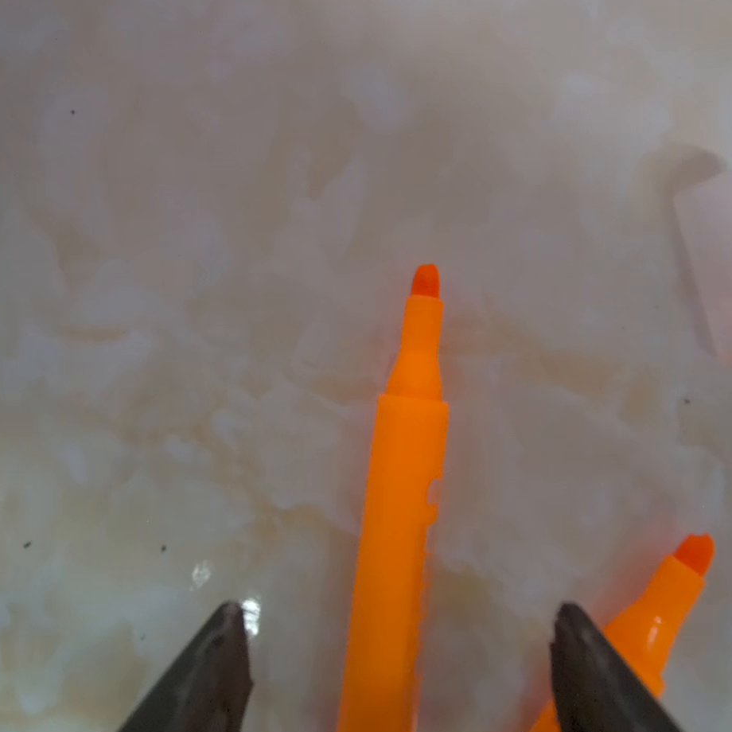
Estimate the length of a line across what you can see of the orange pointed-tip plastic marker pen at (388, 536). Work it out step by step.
True size: about 1.3 cm
Edges: (361, 533), (426, 541)
Size in the image = sqrt((426 - 361)^2 + (541 - 533)^2) = 65 px
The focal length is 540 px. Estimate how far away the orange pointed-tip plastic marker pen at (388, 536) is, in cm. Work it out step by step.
Depth = focal length * true size / size in the image = 540 * 1.3 / 65 = 10.8 cm
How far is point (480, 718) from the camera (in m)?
0.111
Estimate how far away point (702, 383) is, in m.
0.116
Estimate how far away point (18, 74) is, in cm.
12.5
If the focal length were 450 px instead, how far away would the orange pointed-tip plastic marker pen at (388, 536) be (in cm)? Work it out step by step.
Depth = focal length * true size / size in the image = 450 * 1.3 / 65 = 9.0 cm
